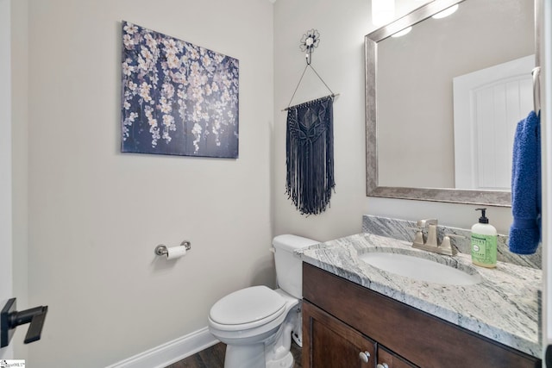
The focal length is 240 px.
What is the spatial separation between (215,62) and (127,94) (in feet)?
2.07

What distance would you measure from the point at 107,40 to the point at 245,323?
169cm

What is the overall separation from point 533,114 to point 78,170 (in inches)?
70.0

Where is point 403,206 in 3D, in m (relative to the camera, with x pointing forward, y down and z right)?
(1.20, 0.11, 0.65)

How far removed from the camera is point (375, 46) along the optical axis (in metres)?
1.29

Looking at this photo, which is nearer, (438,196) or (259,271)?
(438,196)

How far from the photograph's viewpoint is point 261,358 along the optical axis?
1.34 metres

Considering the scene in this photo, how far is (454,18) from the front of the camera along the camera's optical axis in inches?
40.2

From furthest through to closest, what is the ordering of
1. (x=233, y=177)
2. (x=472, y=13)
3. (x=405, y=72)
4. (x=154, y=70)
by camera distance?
(x=233, y=177) → (x=154, y=70) → (x=405, y=72) → (x=472, y=13)

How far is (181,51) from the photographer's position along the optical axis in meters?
1.51

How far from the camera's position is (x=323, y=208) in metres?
1.58

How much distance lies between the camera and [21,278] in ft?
3.44

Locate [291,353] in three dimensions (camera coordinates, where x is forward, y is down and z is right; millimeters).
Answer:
(1538, 1107, 104)

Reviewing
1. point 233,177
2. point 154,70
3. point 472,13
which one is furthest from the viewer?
point 233,177

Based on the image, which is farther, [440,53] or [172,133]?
[172,133]

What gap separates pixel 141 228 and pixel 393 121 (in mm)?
1559

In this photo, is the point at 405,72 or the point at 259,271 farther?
the point at 259,271

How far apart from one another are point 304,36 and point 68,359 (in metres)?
2.41

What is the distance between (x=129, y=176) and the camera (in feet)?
4.54

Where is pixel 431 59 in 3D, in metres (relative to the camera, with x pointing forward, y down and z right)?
(1.10, -0.58, 0.73)

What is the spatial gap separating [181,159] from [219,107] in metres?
0.46

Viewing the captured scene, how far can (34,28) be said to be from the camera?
1.13 meters

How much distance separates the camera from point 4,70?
418mm
